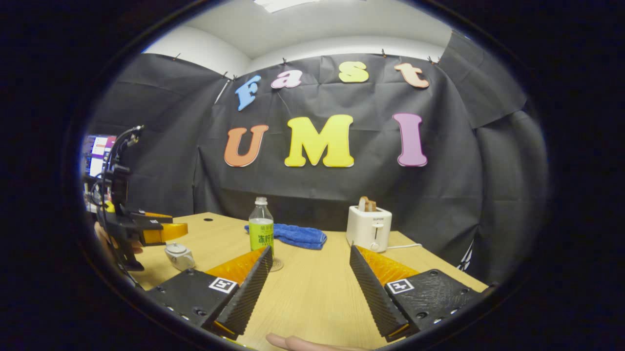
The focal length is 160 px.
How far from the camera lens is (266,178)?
2.814 ft

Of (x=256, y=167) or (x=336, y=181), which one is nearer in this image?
(x=336, y=181)

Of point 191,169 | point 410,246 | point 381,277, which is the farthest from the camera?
point 191,169

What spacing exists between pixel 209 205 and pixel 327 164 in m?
0.929

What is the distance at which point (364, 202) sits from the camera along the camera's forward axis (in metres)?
0.574

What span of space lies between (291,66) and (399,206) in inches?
55.75

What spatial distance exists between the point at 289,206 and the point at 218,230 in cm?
39.6

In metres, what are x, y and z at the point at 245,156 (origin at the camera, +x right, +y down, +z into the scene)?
(-0.439, -0.165, 0.922)

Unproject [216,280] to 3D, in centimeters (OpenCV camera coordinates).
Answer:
(-6.0, 7.0, 6.1)

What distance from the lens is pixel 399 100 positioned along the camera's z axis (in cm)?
68.8

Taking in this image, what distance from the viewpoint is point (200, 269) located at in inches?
10.01

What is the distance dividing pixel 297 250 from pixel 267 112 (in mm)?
956

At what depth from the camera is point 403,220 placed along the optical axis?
25.79 inches

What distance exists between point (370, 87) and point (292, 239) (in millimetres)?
1024

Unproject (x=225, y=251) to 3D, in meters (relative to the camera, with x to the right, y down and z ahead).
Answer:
(-0.286, 0.264, 0.393)

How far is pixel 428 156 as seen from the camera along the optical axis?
600mm

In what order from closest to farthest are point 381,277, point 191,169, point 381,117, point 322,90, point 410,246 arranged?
point 381,277 < point 410,246 < point 381,117 < point 322,90 < point 191,169

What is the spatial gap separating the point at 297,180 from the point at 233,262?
2.335 feet

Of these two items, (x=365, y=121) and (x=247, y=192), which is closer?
(x=365, y=121)

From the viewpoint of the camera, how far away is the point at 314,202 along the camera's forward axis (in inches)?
30.24

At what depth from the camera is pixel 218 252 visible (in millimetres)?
377

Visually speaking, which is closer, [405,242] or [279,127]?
[405,242]

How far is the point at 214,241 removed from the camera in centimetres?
46.6
